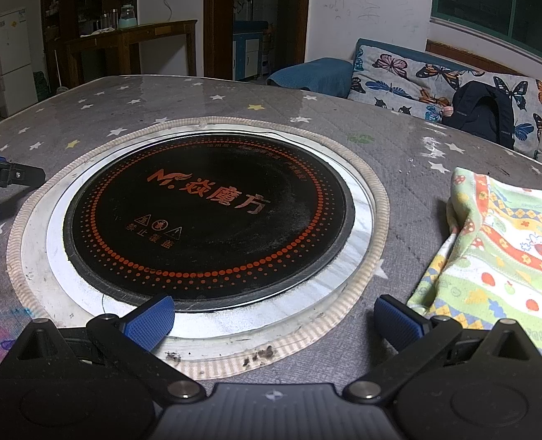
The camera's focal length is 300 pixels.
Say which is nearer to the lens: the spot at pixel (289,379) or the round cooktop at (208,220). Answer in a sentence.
That's the spot at pixel (289,379).

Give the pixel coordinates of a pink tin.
No pink tin in view, so I can't say.

